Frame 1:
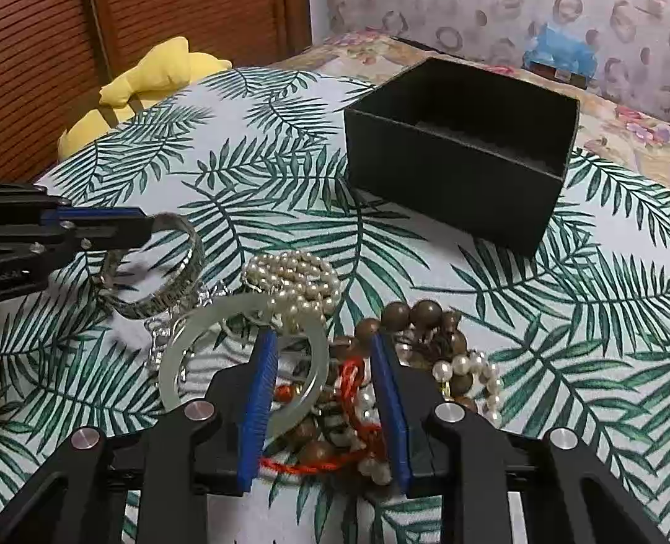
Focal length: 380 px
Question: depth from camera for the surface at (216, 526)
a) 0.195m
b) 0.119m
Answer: b) 0.119m

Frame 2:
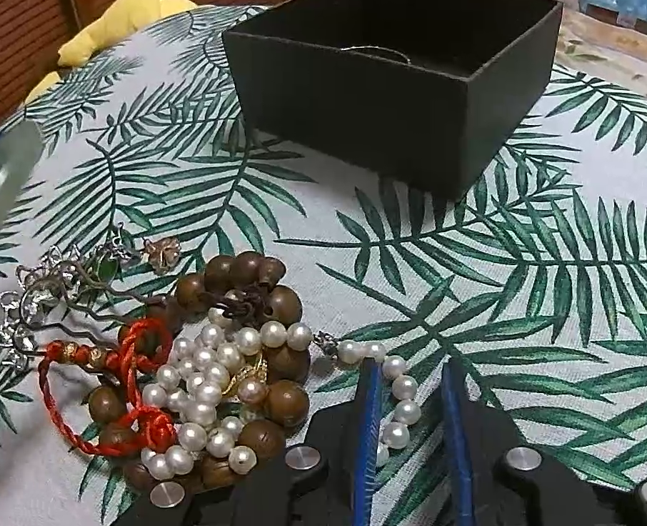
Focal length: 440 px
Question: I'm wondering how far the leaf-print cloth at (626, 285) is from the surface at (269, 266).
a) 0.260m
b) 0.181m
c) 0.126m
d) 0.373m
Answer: c) 0.126m

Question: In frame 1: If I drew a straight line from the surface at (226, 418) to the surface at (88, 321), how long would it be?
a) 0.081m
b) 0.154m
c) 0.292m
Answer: b) 0.154m

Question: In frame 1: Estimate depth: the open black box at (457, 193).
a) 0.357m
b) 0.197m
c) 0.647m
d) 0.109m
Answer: b) 0.197m

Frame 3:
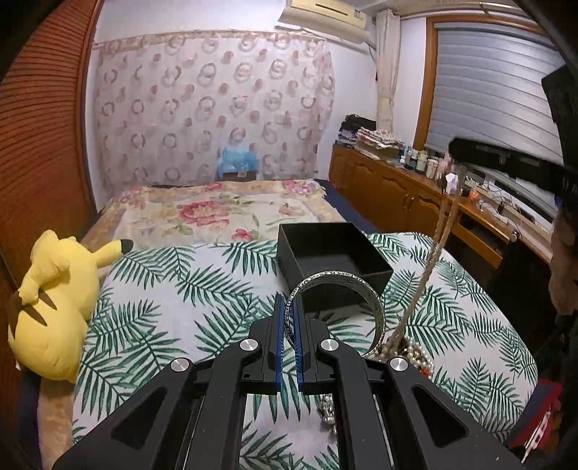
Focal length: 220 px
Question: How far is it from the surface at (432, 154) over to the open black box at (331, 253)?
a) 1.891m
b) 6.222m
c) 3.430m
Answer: a) 1.891m

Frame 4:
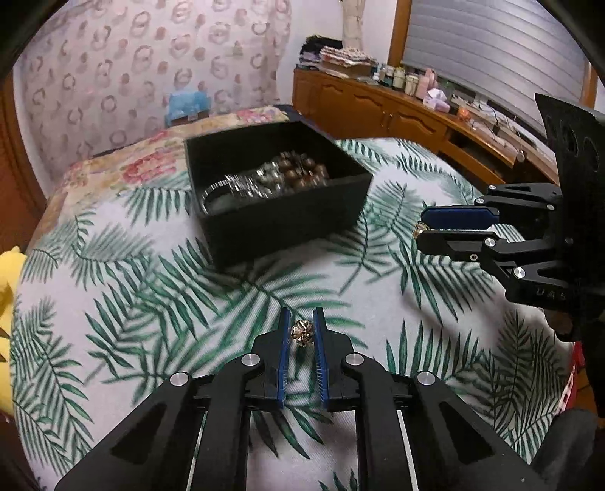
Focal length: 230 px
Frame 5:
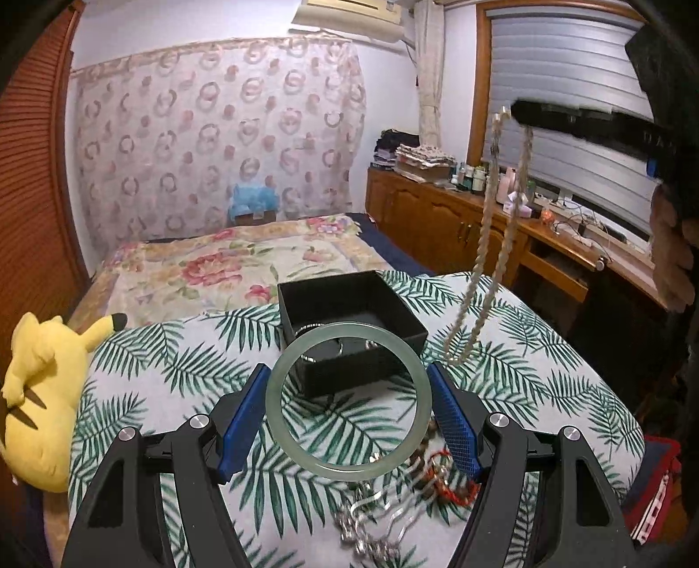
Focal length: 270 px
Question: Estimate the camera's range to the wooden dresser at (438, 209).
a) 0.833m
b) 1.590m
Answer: b) 1.590m

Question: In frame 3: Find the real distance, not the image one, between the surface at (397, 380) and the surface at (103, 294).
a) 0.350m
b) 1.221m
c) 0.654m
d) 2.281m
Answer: a) 0.350m

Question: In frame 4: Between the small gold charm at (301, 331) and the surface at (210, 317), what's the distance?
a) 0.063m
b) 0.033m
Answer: a) 0.063m

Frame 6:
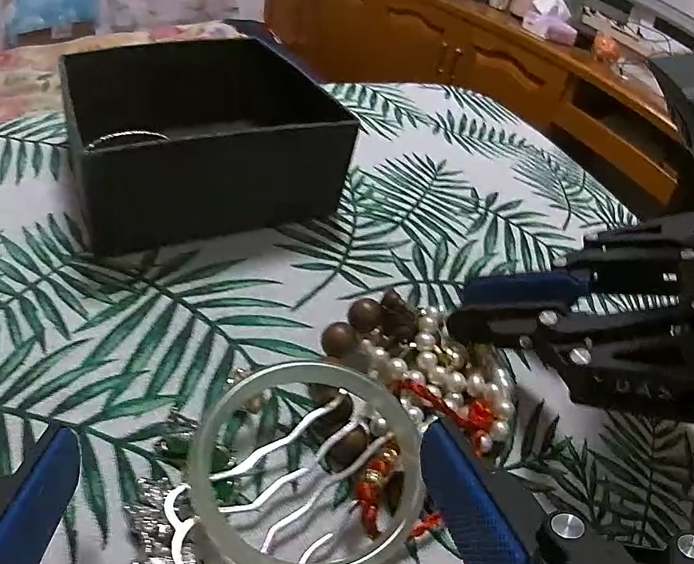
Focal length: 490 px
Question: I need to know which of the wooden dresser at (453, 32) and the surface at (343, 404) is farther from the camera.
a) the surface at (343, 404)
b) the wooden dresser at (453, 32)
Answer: b) the wooden dresser at (453, 32)

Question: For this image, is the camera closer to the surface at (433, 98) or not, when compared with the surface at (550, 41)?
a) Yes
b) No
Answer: a) Yes

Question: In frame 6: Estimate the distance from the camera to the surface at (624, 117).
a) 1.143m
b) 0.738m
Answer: a) 1.143m

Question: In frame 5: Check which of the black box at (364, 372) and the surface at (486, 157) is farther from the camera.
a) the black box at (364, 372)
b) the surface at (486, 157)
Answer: b) the surface at (486, 157)

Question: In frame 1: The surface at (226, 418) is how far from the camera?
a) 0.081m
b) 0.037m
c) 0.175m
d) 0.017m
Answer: a) 0.081m

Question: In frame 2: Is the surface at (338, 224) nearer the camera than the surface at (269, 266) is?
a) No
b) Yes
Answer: a) No

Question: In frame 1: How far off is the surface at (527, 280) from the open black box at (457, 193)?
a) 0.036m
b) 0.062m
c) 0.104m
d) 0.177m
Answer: b) 0.062m

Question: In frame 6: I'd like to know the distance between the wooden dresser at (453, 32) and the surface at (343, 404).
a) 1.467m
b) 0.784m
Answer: a) 1.467m

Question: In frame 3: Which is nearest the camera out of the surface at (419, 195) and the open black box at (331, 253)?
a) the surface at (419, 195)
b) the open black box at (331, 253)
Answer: b) the open black box at (331, 253)

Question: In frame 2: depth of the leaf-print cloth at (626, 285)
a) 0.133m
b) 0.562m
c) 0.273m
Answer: a) 0.133m

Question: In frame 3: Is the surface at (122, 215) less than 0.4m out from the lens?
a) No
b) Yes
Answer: a) No

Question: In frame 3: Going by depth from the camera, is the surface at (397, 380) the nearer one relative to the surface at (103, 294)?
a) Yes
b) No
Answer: a) Yes

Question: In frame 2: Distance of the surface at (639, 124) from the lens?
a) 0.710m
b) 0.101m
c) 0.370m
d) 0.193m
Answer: d) 0.193m

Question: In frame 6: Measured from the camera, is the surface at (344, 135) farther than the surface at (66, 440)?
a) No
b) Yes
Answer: b) Yes

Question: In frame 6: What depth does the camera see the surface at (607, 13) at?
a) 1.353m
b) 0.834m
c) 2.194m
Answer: a) 1.353m

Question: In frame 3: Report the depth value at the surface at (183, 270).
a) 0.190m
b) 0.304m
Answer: b) 0.304m

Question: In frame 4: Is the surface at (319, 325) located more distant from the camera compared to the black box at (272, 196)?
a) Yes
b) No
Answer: b) No

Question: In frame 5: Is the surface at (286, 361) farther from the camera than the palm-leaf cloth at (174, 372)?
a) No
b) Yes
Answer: a) No

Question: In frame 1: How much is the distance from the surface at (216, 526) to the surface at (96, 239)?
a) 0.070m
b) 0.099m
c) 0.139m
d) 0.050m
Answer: c) 0.139m

